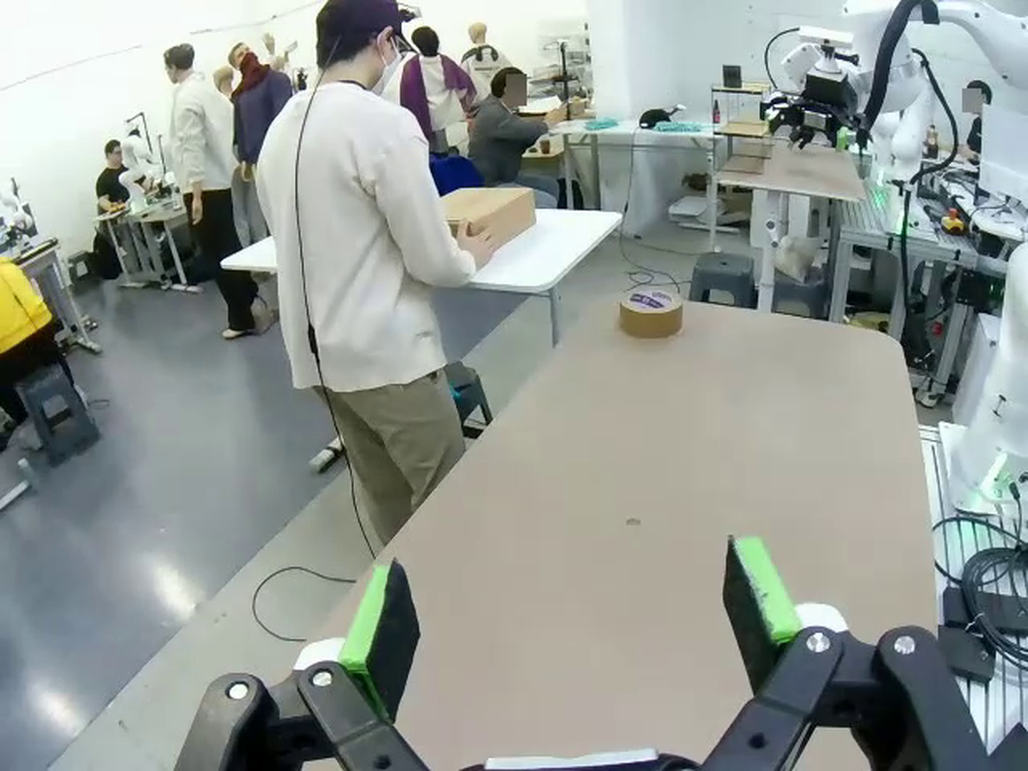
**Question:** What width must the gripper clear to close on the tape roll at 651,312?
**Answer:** 10.6 centimetres

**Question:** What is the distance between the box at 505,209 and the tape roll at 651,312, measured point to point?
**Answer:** 62.9 centimetres

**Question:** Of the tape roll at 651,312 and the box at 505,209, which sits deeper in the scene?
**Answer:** the box

